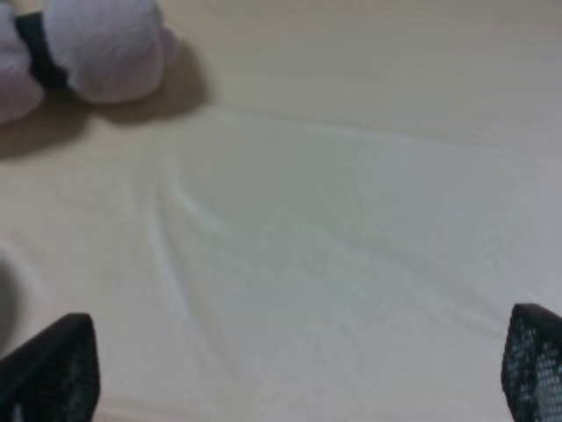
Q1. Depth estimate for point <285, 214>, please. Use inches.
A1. About 16.5 in

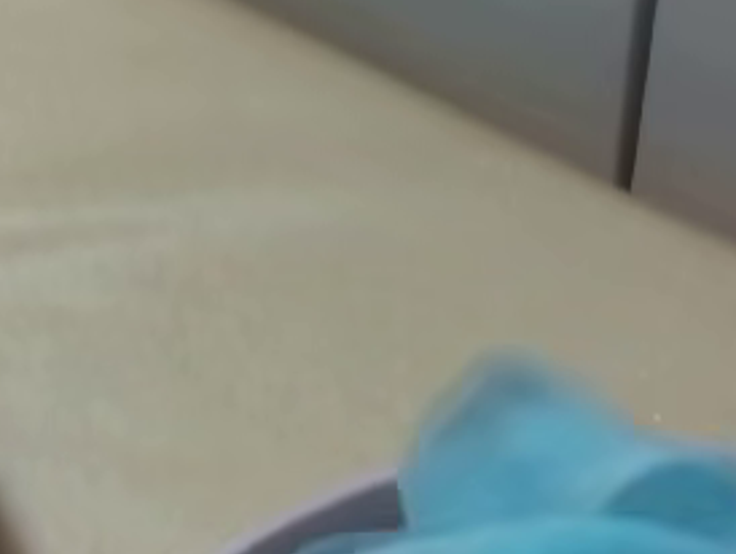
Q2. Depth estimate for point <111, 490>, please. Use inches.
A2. About 11.5 in

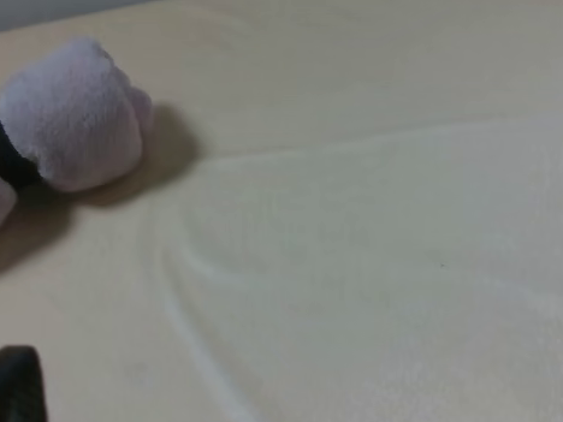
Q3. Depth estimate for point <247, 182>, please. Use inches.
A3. About 20.2 in

